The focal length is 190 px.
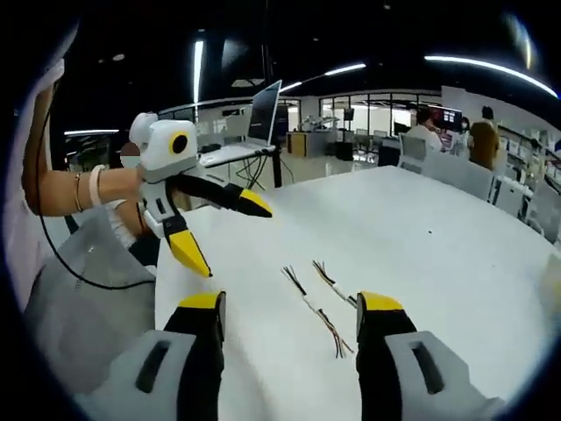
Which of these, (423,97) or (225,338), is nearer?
(225,338)

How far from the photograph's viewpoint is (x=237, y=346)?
182 millimetres

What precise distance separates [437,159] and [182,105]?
22.799 ft

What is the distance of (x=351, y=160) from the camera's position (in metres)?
4.73

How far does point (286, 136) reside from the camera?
5.68 metres

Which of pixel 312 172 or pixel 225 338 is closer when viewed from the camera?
pixel 225 338

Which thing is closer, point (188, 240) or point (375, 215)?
point (188, 240)

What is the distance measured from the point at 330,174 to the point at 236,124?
397.8 cm

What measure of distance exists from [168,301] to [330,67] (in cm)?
576.5

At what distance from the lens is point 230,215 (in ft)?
1.66

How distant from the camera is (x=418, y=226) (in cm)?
38.7

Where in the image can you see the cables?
(312, 303)

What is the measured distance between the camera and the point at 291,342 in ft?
0.61

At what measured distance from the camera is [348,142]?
182.51 inches

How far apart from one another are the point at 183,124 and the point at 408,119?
6.01 metres

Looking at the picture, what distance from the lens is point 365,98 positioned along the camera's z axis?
4877 millimetres

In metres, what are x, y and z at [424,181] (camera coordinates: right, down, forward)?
(0.677, -0.150, 0.717)

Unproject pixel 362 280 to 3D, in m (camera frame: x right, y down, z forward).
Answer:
(0.123, 0.111, 0.270)
